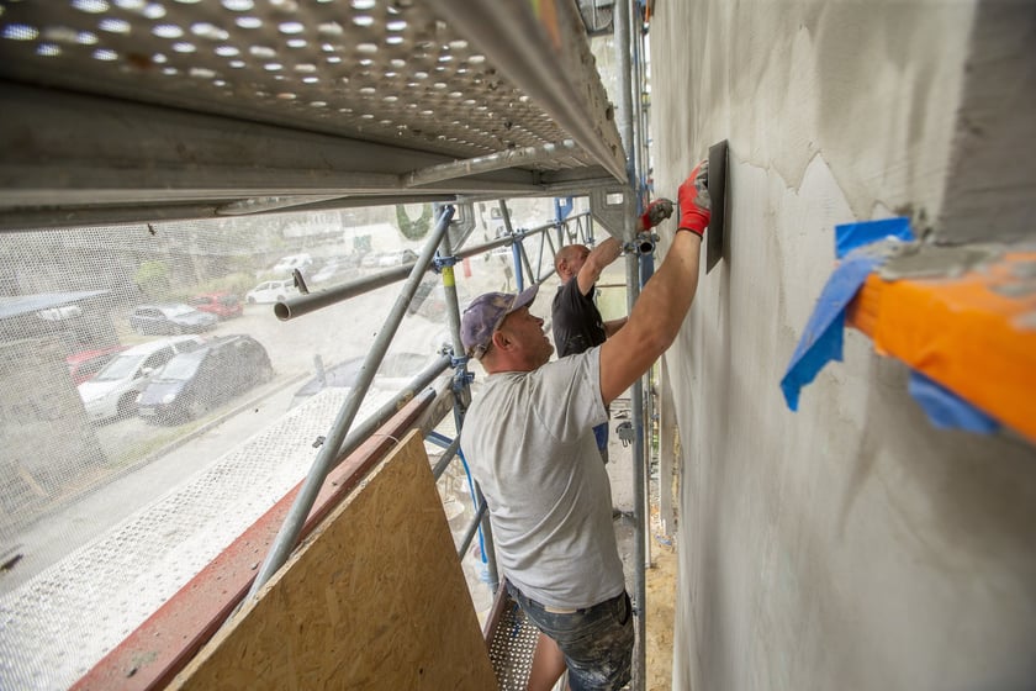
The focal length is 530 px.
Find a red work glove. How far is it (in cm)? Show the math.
Location: (694, 201)
Edges: (692, 232), (699, 163)
Apparent size = sqrt((699 - 692)**2 + (232 - 163)**2) = 69 px
Real size ~ 16.8 cm
Depth = focal length * real size / apparent size = 530 * 16.8 / 69 = 129.0 cm
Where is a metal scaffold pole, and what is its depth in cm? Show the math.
Location: (348, 413)
Edges: (252, 595), (452, 206)
Apparent size = sqrt((452 - 252)**2 + (595 - 206)**2) = 437 px
Real size ~ 123.5 cm
Depth = focal length * real size / apparent size = 530 * 123.5 / 437 = 149.8 cm
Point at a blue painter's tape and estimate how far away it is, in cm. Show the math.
Location: (825, 326)
Edges: (787, 402), (862, 254)
Apparent size = sqrt((862 - 787)**2 + (402 - 254)**2) = 166 px
Real size ~ 17.2 cm
Depth = focal length * real size / apparent size = 530 * 17.2 / 166 = 54.9 cm
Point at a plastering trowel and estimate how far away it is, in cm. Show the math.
Location: (717, 205)
Edges: (711, 270), (719, 142)
Apparent size = sqrt((719 - 711)**2 + (270 - 142)**2) = 128 px
Real size ~ 31.6 cm
Depth = focal length * real size / apparent size = 530 * 31.6 / 128 = 130.8 cm
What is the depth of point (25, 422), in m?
1.14
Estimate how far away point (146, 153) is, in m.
0.70
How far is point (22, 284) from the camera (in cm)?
111.8
